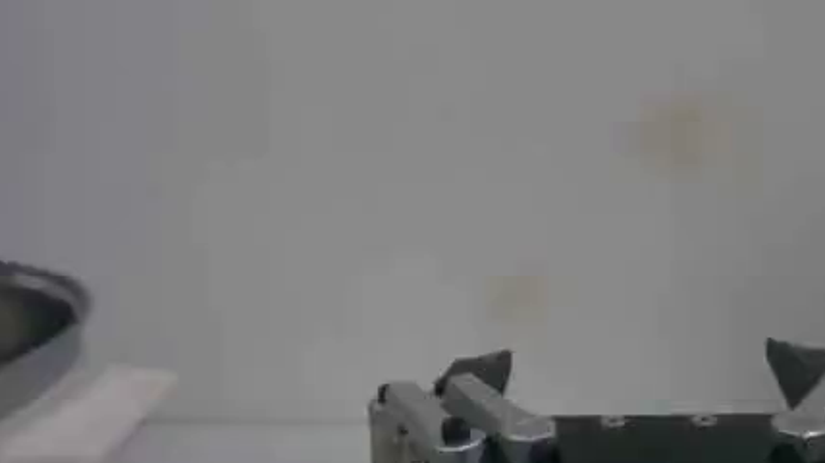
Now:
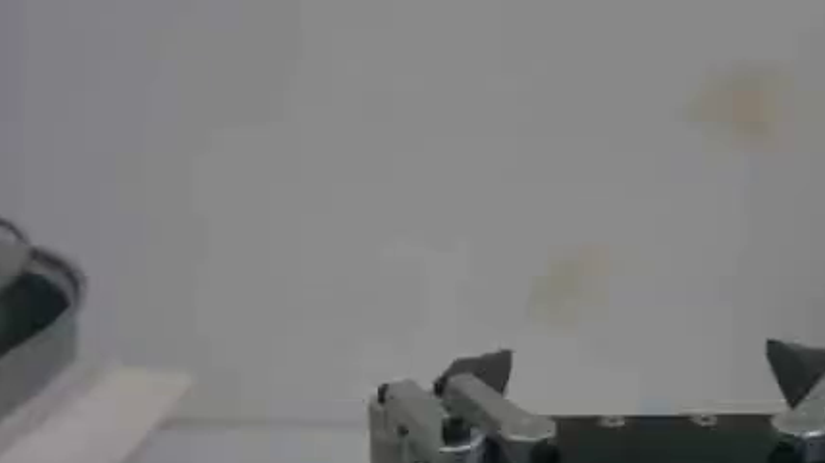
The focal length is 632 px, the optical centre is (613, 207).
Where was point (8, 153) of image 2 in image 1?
[18, 179]
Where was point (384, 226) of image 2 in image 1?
[354, 244]
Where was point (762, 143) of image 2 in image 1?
[691, 170]
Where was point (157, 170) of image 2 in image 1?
[150, 194]
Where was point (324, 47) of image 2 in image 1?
[301, 86]
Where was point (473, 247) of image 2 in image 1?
[433, 262]
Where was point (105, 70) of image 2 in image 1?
[106, 106]
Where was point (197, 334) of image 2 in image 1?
[184, 340]
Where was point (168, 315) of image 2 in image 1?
[159, 323]
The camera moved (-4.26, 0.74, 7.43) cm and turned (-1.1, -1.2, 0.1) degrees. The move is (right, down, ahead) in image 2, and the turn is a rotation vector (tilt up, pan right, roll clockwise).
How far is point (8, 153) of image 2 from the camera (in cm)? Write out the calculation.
In image 1: (18, 179)
Lens distortion: too large to triangulate
Depth by eye ≈ 48.8 cm
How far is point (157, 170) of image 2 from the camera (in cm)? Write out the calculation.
In image 1: (150, 194)
Lens distortion: too large to triangulate
Depth by eye ≈ 50.7 cm
